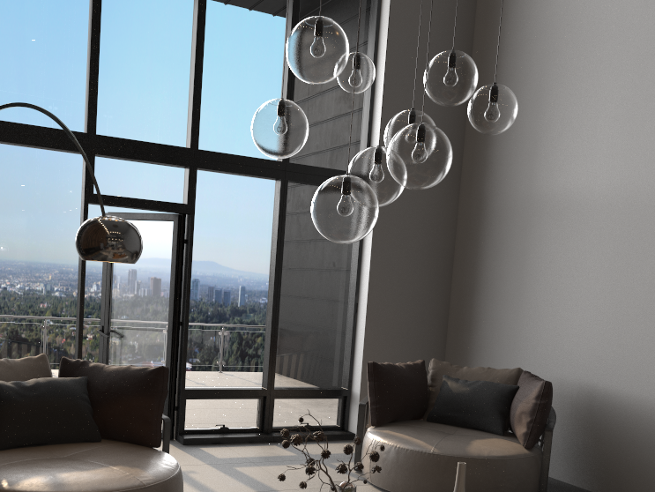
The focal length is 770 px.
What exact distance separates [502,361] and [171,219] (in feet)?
10.5

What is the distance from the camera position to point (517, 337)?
6.82 meters

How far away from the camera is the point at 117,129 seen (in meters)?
6.46

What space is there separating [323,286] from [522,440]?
258 cm

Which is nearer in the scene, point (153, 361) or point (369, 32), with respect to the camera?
point (153, 361)

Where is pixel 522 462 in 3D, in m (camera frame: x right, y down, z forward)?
(1.36, 1.50, 5.26)

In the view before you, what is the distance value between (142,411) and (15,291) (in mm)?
2108

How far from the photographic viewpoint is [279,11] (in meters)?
7.17

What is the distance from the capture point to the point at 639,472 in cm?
554

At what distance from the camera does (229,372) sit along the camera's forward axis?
6.88 meters

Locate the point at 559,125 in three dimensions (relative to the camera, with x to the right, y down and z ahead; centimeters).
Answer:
(191, -97, 669)

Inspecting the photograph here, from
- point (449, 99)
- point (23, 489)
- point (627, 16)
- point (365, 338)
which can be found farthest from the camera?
point (365, 338)

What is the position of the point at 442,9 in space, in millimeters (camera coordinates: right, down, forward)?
(1061, -2177, 7665)

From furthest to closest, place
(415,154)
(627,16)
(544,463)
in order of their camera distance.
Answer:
(627,16)
(544,463)
(415,154)

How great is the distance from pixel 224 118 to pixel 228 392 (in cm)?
240

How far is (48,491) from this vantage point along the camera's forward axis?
353cm

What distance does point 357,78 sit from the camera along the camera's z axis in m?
3.36

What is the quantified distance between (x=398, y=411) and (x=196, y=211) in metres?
2.46

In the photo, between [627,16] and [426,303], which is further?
[426,303]

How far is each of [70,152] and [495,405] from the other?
3889 millimetres

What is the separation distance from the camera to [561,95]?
22.0 ft

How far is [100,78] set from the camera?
21.0ft

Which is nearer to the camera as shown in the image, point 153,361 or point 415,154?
point 415,154
